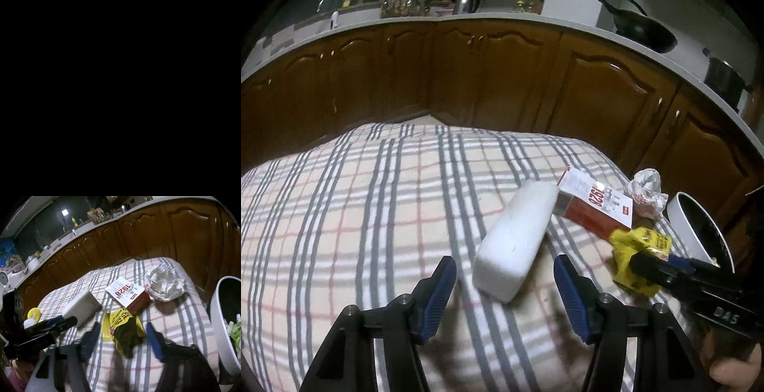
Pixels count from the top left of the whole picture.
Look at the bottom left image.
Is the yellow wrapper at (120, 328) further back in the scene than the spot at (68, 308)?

Nope

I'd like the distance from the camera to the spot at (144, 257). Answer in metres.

The depth is 1.083 m.

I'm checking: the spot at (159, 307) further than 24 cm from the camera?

Nope

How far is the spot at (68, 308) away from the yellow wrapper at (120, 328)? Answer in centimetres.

Roughly 11.2 cm in a straight line.

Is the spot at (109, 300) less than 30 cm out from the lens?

Yep

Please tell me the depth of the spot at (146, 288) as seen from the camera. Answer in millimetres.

Looks like 133 mm.

